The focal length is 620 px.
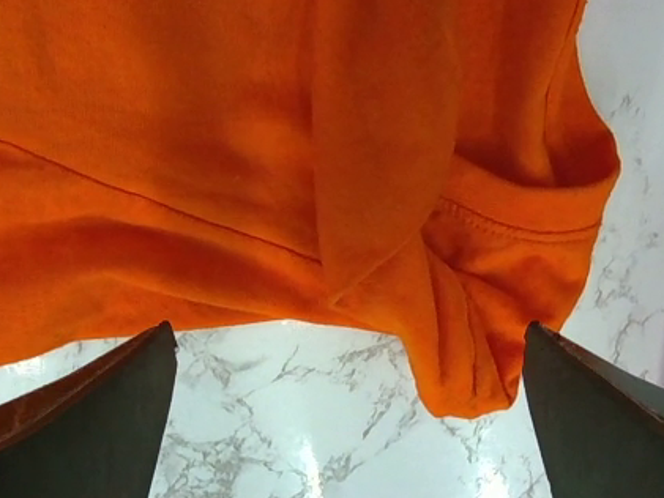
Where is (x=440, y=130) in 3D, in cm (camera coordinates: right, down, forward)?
(3.0, -3.3, 17.1)

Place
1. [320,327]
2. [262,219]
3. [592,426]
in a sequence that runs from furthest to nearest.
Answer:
[320,327], [262,219], [592,426]

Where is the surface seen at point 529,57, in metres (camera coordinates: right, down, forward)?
(0.060, -0.058, 0.186)

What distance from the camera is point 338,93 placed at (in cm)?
16.3

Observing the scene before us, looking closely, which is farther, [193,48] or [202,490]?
[202,490]

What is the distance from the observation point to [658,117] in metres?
0.218

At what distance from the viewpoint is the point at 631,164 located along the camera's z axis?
0.224 m

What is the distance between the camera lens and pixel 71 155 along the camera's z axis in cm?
16.5

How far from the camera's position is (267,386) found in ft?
0.747

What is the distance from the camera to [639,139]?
22.0 centimetres

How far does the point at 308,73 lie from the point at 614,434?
123mm

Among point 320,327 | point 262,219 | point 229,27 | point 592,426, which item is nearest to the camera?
point 592,426

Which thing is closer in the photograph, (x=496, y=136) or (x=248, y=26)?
(x=248, y=26)

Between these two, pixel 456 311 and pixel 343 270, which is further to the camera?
pixel 456 311

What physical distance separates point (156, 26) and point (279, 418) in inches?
5.69

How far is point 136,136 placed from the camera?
6.71 inches

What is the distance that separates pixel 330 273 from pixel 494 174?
6.4 centimetres

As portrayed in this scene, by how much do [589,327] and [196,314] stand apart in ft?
0.516

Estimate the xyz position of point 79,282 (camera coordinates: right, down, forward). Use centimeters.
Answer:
(-7.6, 1.0, 18.8)

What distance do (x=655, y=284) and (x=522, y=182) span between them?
9.3 cm

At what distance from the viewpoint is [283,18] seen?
0.168m

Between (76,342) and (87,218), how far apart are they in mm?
48

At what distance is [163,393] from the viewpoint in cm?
14.2
